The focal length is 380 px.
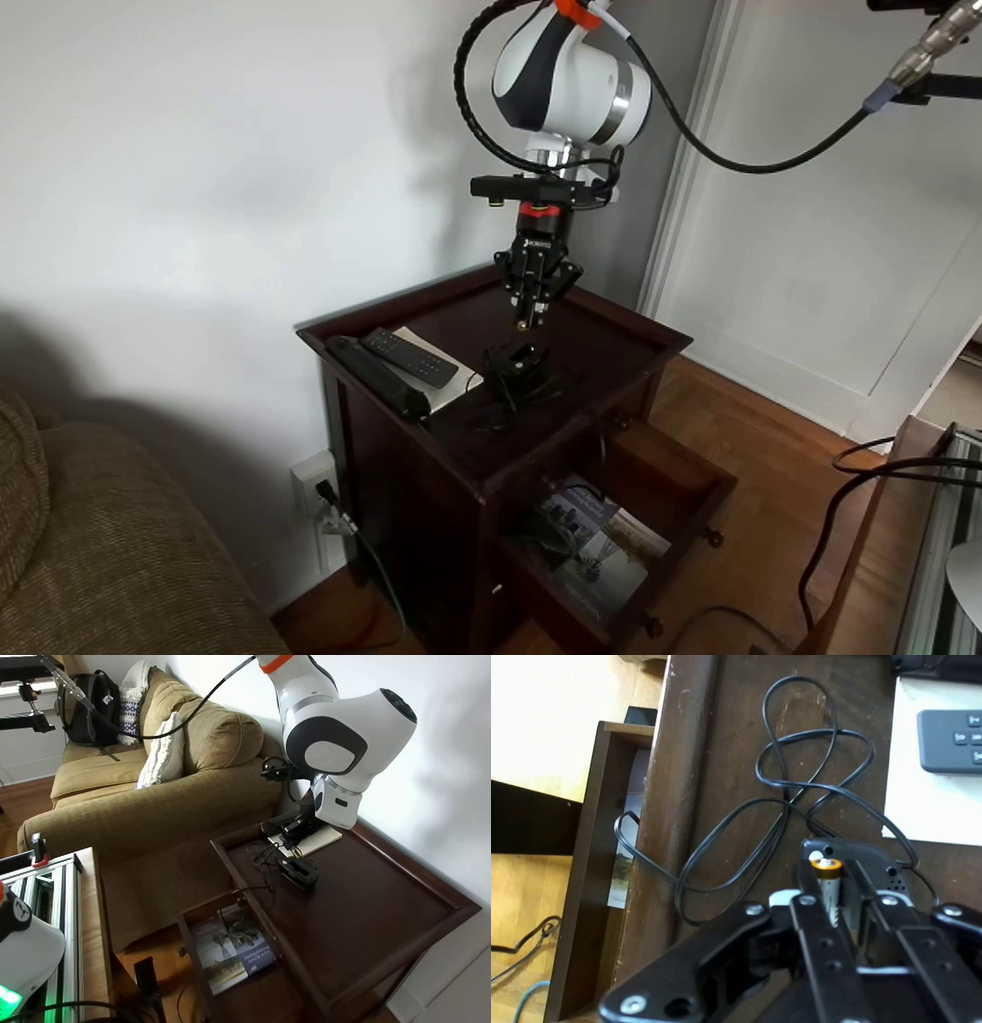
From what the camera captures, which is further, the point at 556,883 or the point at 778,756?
the point at 556,883

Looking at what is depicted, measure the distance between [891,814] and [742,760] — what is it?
0.12m

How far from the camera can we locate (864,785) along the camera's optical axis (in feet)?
0.87

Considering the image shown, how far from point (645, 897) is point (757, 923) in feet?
0.57

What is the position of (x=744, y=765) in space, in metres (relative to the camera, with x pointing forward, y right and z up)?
(0.285, 0.006, 0.056)

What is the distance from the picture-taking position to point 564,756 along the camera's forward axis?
3.516ft

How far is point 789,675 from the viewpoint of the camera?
282mm

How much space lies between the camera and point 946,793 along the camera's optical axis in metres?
0.25

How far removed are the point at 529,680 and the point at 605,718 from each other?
27.3 cm

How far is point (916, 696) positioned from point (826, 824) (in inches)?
4.25

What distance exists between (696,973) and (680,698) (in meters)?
0.23

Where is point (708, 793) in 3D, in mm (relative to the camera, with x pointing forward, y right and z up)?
(289, -21, 34)

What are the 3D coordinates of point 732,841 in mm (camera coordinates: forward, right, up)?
(283, -3, -2)

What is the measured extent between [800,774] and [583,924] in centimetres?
34.2

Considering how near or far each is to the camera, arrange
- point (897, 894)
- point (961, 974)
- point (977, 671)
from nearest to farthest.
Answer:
point (961, 974) → point (897, 894) → point (977, 671)

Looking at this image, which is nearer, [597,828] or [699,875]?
[699,875]

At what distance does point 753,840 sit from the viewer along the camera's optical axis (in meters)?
0.28

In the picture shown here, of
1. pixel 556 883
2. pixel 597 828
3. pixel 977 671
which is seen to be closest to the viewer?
pixel 977 671

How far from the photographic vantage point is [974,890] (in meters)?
0.25

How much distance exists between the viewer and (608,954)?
1.693 feet

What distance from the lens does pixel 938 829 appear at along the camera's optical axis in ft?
0.82

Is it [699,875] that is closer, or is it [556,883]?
[699,875]

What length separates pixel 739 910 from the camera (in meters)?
0.12
